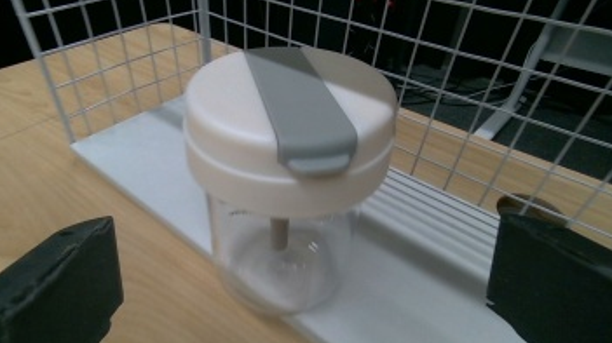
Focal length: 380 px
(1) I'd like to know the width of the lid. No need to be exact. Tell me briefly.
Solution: Looks like 72 mm.
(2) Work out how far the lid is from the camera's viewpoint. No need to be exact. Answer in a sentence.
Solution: It's roughly 126 mm from the lens.
